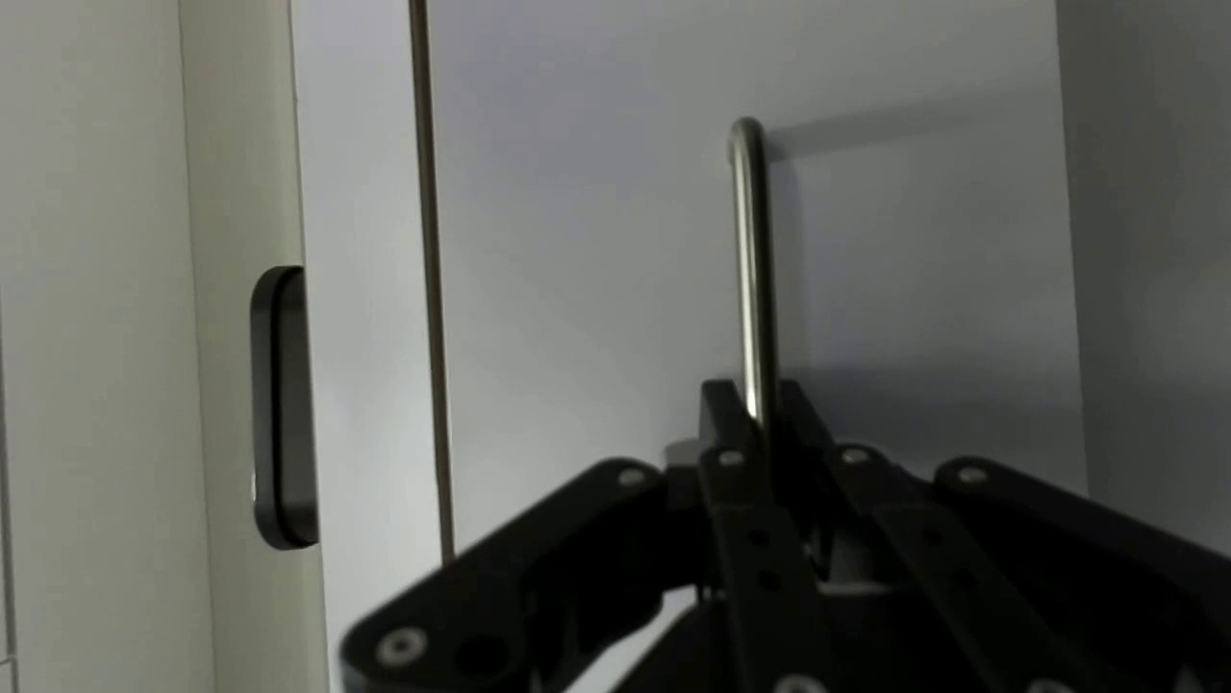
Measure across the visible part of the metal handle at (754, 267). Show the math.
True size ≈ 7.9 cm
Edge pixels: (744, 117), (766, 433)
Size in the image = √((766 - 744)² + (433 - 117)²) = 317 px
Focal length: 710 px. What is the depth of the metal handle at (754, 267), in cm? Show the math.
Distance = focal length × true size / size in the image = 710 × 7.9 / 317 = 17.7 cm
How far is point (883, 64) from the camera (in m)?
0.177
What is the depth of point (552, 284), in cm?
19.3
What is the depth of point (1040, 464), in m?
0.169
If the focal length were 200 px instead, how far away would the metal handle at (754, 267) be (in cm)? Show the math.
Distance = focal length × true size / size in the image = 200 × 7.9 / 317 = 5.0 cm
